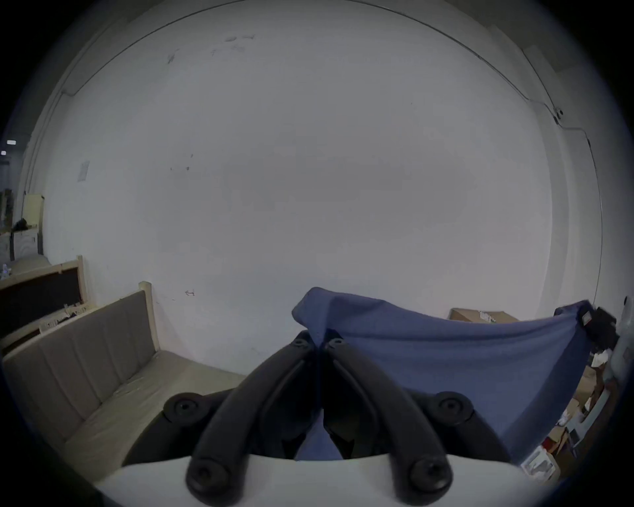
Next, the distance between point (x=213, y=333) and point (x=272, y=276).
[a] 150.2 cm
[b] 41.2 cm
[c] 78.7 cm
Answer:
b
Looking at this photo, what's the depth of point (x=327, y=254)?
[a] 150.2 cm
[b] 321.4 cm
[c] 70.2 cm
[d] 32.8 cm
Answer:
c
Camera-to-point (x=341, y=165) range?
[a] 66.2 cm
[b] 135.1 cm
Answer:
a
depth of point (x=187, y=340)
[a] 73.0 cm
[b] 164.0 cm
[c] 109.4 cm
Answer:
a
